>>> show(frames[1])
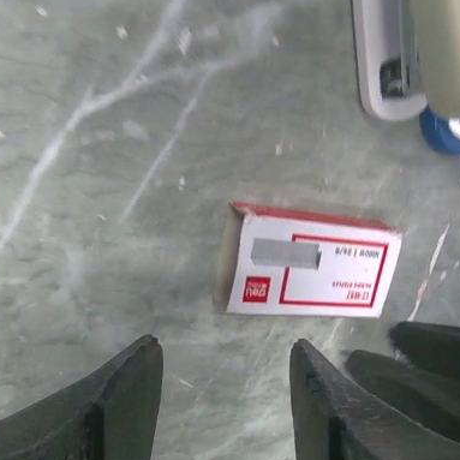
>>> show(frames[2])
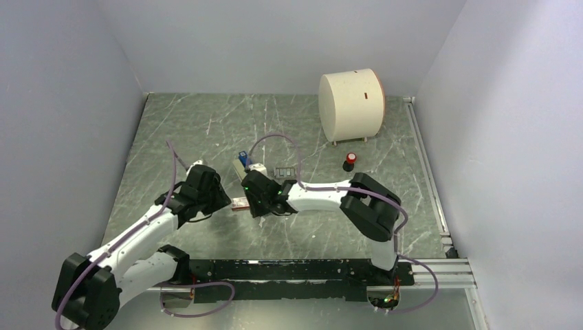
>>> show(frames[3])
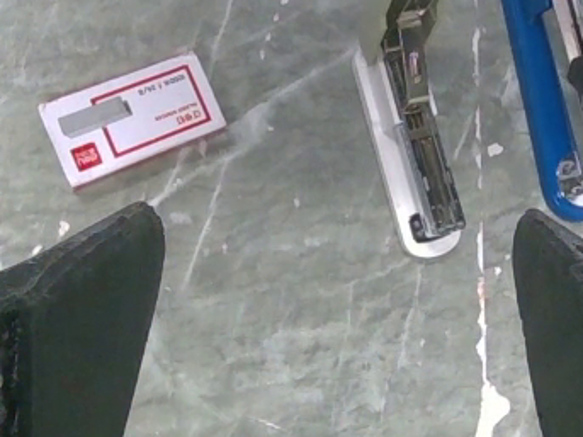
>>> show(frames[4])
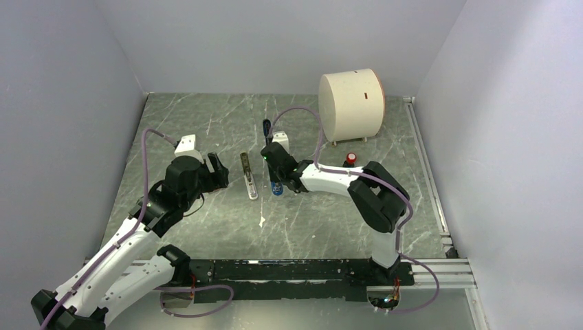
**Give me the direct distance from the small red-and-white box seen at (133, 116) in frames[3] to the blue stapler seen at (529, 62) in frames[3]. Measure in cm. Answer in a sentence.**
The 3D distance between the small red-and-white box seen at (133, 116) in frames[3] and the blue stapler seen at (529, 62) in frames[3] comes to 19.7 cm.

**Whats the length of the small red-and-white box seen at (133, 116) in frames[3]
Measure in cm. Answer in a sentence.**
The maximum extent of the small red-and-white box seen at (133, 116) in frames[3] is roughly 6.7 cm.

